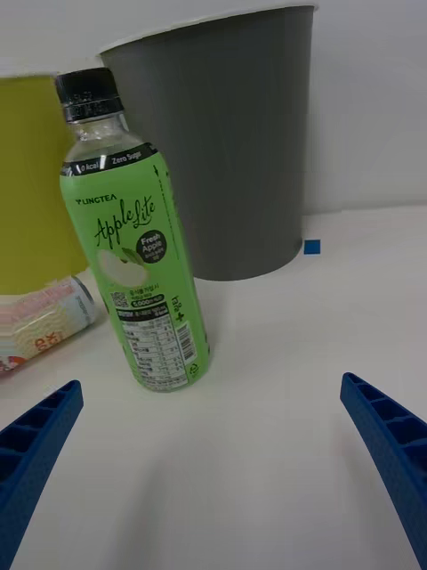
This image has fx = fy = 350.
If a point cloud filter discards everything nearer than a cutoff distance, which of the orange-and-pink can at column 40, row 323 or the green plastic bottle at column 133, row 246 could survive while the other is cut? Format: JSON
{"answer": "the orange-and-pink can"}
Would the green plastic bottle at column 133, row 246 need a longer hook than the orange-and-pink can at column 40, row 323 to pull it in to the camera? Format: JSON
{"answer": "no"}
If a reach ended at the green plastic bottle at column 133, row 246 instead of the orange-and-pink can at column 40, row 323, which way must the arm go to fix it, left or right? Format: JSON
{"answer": "left"}
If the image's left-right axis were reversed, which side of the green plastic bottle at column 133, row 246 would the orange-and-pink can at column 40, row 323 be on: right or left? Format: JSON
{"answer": "right"}
